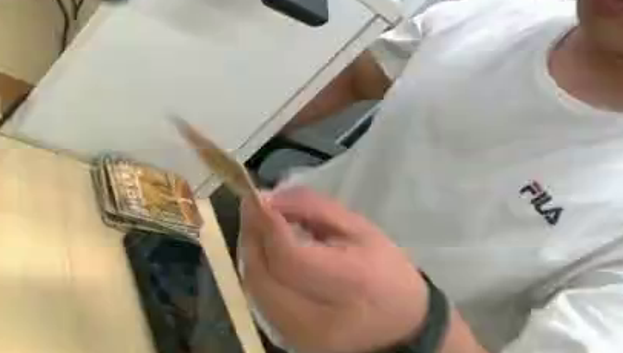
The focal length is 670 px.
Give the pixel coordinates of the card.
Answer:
[218, 160]

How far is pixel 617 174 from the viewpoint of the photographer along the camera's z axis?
59.7 centimetres

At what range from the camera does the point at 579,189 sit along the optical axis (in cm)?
60.5

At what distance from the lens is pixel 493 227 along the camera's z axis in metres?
0.635

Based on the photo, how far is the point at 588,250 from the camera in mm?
591

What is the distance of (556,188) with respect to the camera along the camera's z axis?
0.614 meters

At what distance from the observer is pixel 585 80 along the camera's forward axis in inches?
24.62
